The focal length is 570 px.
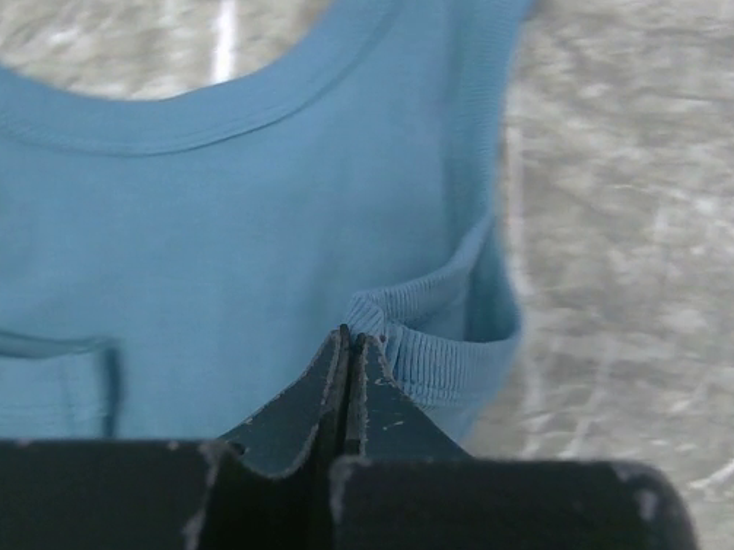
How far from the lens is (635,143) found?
0.229m

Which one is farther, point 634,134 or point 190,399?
point 634,134

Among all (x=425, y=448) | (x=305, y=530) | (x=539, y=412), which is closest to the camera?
(x=305, y=530)

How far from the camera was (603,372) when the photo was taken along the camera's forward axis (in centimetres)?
22.2

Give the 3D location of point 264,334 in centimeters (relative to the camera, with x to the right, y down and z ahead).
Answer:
(-3.5, 2.0, 19.4)

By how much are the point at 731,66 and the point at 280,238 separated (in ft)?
0.674

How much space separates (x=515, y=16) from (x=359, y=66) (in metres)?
0.059

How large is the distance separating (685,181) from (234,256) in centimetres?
18.4

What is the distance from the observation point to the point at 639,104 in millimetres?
230

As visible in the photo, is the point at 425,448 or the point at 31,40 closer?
the point at 425,448

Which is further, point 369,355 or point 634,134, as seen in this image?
point 634,134

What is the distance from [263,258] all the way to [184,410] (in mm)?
57

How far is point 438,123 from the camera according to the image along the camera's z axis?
0.206m

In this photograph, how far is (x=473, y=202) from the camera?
0.667ft

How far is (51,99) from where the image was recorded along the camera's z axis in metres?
0.186

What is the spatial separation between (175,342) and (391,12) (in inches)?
5.35

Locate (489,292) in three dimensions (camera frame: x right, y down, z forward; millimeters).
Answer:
(43, 6, 198)

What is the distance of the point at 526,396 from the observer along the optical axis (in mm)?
216

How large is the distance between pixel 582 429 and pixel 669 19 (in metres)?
0.173

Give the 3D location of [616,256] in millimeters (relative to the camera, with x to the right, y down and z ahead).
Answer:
(100, -8, 225)

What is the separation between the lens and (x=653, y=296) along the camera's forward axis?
22.8 centimetres

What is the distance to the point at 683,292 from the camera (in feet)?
0.757

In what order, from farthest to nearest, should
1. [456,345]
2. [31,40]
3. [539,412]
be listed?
[539,412]
[31,40]
[456,345]
